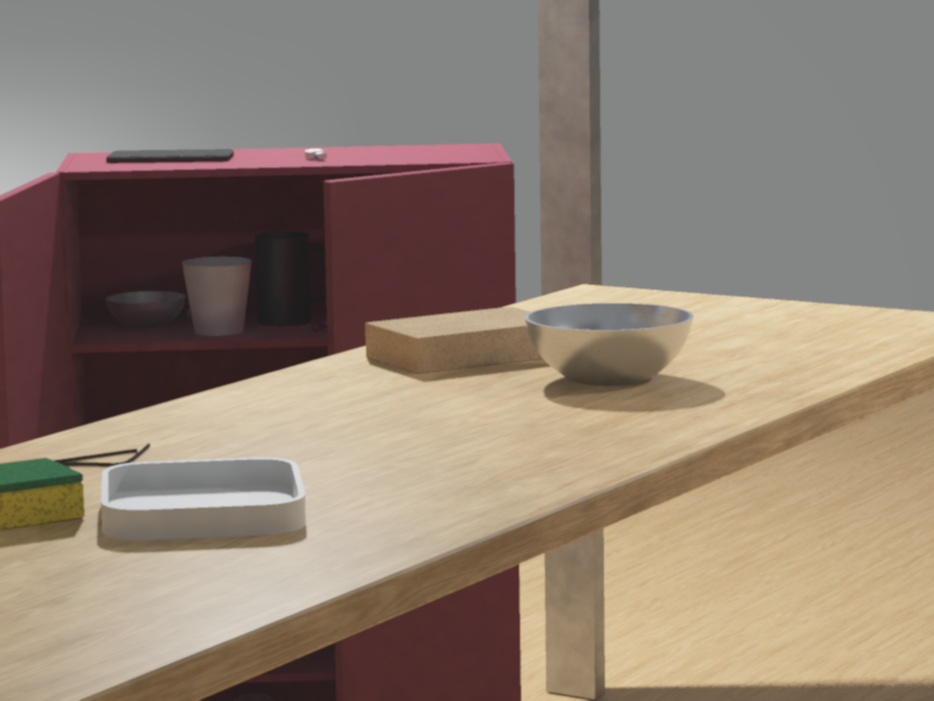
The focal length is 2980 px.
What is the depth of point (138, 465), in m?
2.233
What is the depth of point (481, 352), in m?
2.721
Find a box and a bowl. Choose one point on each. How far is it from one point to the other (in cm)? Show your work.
Box: pixel (451, 341), depth ≈ 270.4 cm
Bowl: pixel (609, 347), depth ≈ 257.7 cm
Offset in the image plane ≈ 13.7 cm
Depth offset = 270.4 - 257.7 = 12.7 cm
Distance = √(offset in the image plane² + depth offset²) = √(13.7² + 12.7²) = 18.7 cm
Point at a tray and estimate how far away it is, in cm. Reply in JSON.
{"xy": [202, 498], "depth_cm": 219.8}
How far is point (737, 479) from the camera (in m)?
5.758
